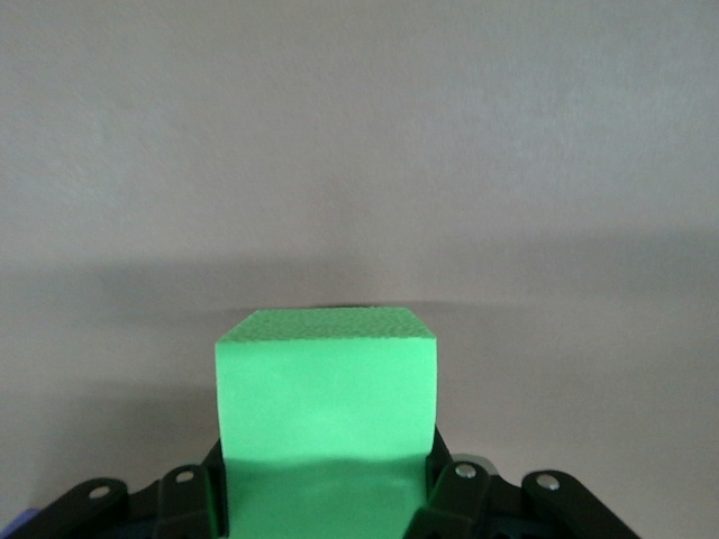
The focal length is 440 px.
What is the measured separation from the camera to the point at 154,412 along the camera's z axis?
0.730 ft

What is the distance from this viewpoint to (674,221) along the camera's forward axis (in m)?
0.203

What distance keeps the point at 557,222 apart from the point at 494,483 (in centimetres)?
13.2

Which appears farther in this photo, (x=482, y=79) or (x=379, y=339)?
(x=482, y=79)

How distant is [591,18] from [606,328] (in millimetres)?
143

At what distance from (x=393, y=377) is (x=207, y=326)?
128mm

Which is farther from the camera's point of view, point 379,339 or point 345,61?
point 345,61

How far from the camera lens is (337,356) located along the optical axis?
4.59 inches

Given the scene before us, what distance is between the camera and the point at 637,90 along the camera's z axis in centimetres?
19.4

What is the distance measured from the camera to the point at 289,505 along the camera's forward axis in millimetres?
118

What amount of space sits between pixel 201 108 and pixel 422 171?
10.5 cm

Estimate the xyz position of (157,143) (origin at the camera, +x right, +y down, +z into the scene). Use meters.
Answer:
(-0.095, -0.059, 0.200)

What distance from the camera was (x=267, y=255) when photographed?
0.683 feet

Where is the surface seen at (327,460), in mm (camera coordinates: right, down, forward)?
(-9, 52, 118)

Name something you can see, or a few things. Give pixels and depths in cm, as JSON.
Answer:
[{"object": "green block", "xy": [326, 422], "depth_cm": 11.8}]

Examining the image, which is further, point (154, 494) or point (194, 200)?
point (194, 200)

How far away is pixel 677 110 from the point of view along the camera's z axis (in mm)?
195

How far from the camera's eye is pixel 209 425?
22.3 cm
